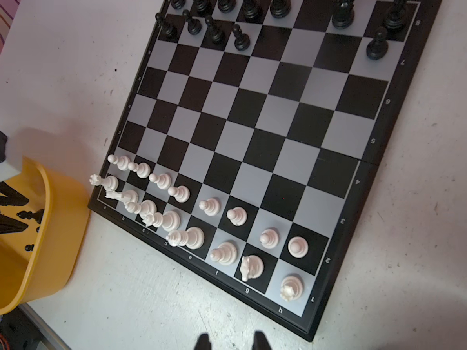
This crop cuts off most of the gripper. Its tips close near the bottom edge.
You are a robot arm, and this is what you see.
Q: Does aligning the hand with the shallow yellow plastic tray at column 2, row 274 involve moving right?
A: No
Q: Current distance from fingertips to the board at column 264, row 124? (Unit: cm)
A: Roughly 19.6 cm
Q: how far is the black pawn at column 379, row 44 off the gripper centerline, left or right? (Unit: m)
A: 0.125 m to the right
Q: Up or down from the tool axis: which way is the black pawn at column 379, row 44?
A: Up
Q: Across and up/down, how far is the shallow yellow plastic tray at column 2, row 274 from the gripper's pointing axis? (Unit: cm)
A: 30.0 cm to the left and 16.1 cm down
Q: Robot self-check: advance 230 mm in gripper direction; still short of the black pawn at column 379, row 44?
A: No
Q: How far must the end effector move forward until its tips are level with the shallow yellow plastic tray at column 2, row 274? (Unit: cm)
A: Roughly 21.5 cm
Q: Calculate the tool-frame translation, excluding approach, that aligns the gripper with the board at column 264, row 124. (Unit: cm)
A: 3.7 cm to the right and 3.2 cm up
